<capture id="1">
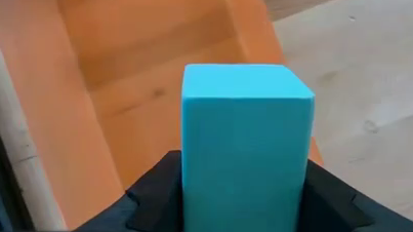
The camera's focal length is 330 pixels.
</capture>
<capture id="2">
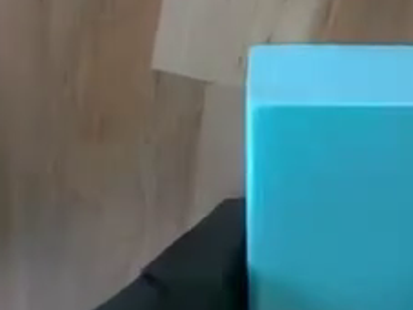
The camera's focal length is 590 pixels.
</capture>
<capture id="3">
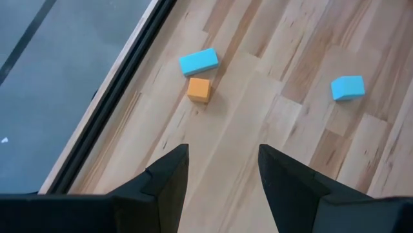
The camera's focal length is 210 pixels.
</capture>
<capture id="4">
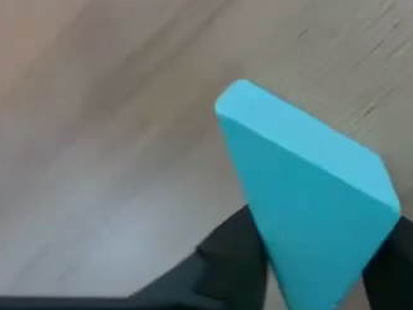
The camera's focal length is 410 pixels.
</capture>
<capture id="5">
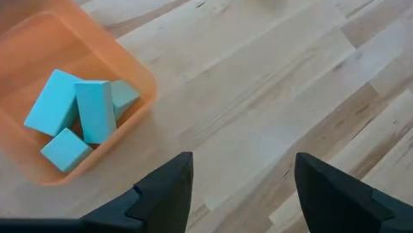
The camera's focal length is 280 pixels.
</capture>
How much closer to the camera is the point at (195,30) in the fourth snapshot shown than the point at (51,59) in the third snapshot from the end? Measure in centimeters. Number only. 129.4
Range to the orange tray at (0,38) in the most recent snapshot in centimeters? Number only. 30.7
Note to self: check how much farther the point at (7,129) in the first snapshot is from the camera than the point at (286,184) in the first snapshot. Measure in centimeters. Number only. 15.0
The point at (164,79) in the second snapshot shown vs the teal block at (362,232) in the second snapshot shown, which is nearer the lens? teal block at (362,232) in the second snapshot shown
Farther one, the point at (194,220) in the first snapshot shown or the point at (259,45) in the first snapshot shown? point at (259,45) in the first snapshot shown
